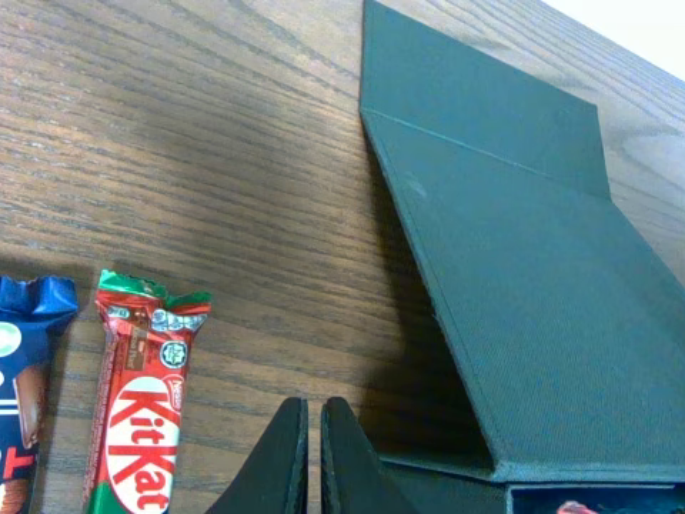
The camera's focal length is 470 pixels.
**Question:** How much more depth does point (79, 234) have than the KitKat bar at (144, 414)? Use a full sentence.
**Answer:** The distance from the camera to point (79, 234) exceeds that to the KitKat bar at (144, 414) by 2.2 centimetres.

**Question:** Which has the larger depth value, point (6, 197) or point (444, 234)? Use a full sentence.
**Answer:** Of point (6, 197) and point (444, 234), the one with the larger depth is point (444, 234).

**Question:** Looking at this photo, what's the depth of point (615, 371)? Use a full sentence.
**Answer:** From the viewpoint of this photo, point (615, 371) is 18.6 centimetres away.

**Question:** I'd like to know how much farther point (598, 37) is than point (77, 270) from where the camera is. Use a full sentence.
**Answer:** Depth-wise, point (598, 37) exceeds point (77, 270) by 23.6 centimetres.

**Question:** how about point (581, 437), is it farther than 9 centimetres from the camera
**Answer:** yes

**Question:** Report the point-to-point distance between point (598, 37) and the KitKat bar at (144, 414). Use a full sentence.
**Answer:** Going straight from point (598, 37) to the KitKat bar at (144, 414) covers 43.9 centimetres.

